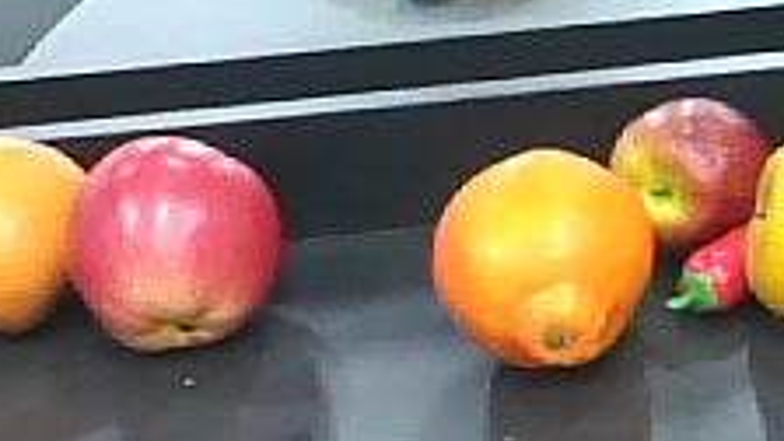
If the dark red apple got shoved away from the orange located at (x=540, y=250), would it move to the right from the camera's view? Answer: no
If this photo were flipped left-to-right, would the orange located at (x=540, y=250) appear to the left or right of the dark red apple? Answer: left
